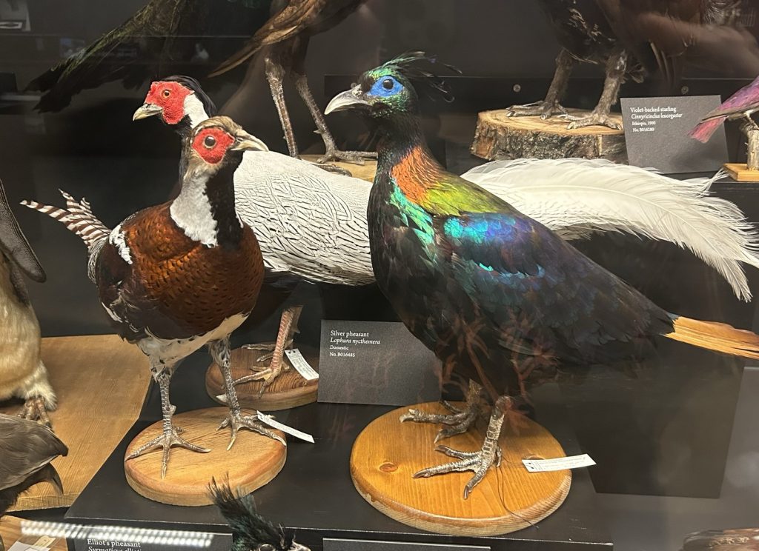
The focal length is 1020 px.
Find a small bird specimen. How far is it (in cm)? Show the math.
Position in the image: (181, 271)
Endpoints: (163, 475), (202, 123)
Apparent size = √((202 - 163)² + (475 - 123)²) = 354 px
Actual size ≈ 34.1 cm
Distance from the camera = focal length × actual size / apparent size = 1020 × 34.1 / 354 = 98.3 cm
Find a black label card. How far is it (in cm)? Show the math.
Position in the image: (375, 365)
Endpoints: (320, 353), (439, 378)
Apparent size = √((439 - 320)² + (378 - 353)²) = 122 px
Actual size ≈ 14.0 cm
Distance from the camera = focal length × actual size / apparent size = 1020 × 14.0 / 122 = 117.0 cm
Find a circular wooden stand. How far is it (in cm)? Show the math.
Position in the image: (446, 491)
Endpoints: (350, 463), (568, 492)
Apparent size = √((568 - 350)² + (492 - 463)²) = 220 px
Actual size ≈ 21.9 cm
Distance from the camera = focal length × actual size / apparent size = 1020 × 21.9 / 220 = 101.5 cm
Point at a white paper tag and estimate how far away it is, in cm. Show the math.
Position in the image: (558, 463)
Endpoints: (525, 466), (595, 461)
Apparent size = √((595 - 525)² + (466 - 461)²) = 70 px
Actual size ≈ 7.3 cm
Distance from the camera = focal length × actual size / apparent size = 1020 × 7.3 / 70 = 106.4 cm
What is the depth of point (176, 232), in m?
0.967
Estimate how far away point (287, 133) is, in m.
1.174
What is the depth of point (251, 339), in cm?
128.0
